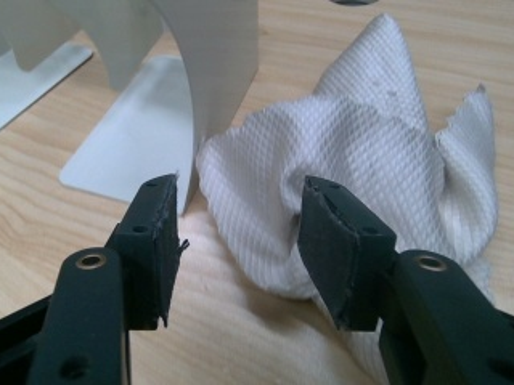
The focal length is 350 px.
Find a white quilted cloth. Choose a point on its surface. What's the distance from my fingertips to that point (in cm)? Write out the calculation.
Where the fingertips would meet: pixel (238, 212), depth ≈ 11.2 cm
White quilted cloth: pixel (347, 135), depth ≈ 14.3 cm
Forward = object depth - fingertip depth = 14.3 - 11.2 = 3.1 cm
Right of the fingertips ≈ 4.7 cm
Down from the fingertips ≈ -3.0 cm
Distance = √(forward² + right² + down²) = √(3.1² + 4.7² + (-3.0)²) = 6.4 cm
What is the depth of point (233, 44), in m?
0.202
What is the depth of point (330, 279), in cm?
8.5
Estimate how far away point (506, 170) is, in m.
0.179
